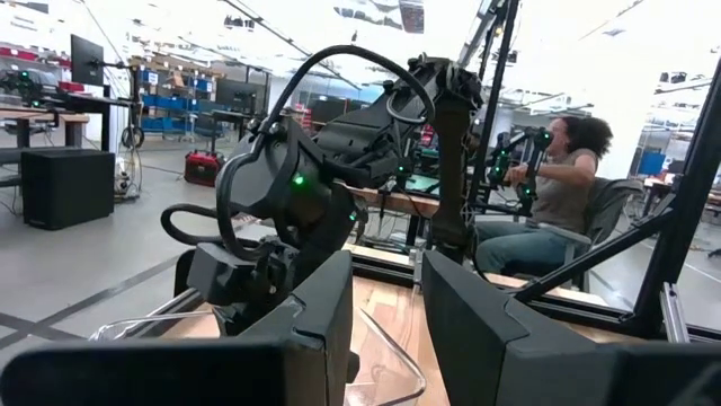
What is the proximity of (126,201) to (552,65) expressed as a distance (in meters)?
5.40

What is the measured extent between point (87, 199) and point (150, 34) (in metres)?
3.22

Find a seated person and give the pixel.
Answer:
(563, 185)

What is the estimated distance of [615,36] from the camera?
4.47m

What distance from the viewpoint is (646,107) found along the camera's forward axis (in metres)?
4.57

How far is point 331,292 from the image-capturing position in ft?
0.25

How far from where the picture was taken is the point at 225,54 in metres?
5.45

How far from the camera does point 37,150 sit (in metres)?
2.89

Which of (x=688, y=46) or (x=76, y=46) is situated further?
(x=688, y=46)

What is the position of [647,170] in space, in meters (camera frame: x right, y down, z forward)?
(3.711, -0.452, 4.700)

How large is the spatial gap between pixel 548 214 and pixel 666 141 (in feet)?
13.83

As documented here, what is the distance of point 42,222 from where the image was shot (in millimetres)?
2841

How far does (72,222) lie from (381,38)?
14.019 ft

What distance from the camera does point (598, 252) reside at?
654mm

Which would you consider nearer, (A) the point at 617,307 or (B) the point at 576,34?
(A) the point at 617,307

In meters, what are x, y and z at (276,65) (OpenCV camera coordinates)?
(-1.310, -2.118, 5.516)

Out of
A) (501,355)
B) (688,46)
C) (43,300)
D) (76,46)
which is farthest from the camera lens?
(688,46)

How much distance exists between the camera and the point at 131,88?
13.705 feet
